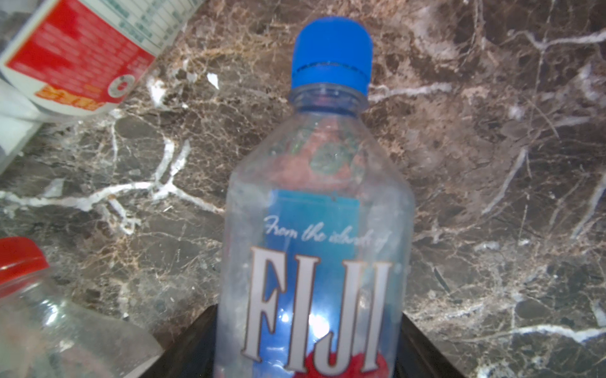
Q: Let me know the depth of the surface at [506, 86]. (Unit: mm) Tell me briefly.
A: Around 117 mm.
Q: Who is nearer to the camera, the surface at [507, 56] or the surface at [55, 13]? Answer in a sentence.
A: It looks like the surface at [55, 13] is nearer.
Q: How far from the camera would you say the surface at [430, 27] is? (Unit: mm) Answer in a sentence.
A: Its depth is about 114 mm.
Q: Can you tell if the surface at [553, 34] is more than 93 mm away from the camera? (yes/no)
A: yes
